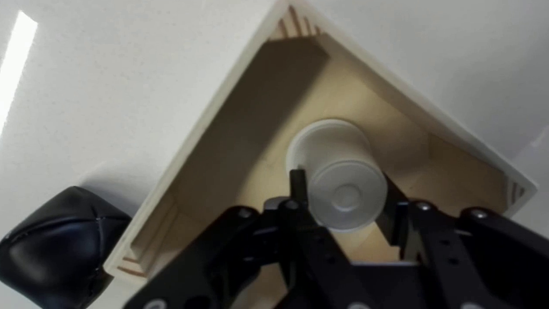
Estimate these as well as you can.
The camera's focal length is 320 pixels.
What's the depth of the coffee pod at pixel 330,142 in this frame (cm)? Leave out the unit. 16.6
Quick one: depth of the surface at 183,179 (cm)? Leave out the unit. 18.9
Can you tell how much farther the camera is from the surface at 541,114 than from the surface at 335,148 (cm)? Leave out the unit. 3.2
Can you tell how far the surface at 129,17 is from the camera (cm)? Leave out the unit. 15.8
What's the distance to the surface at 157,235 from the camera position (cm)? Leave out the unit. 15.8
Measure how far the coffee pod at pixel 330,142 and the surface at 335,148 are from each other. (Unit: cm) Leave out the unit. 0.8
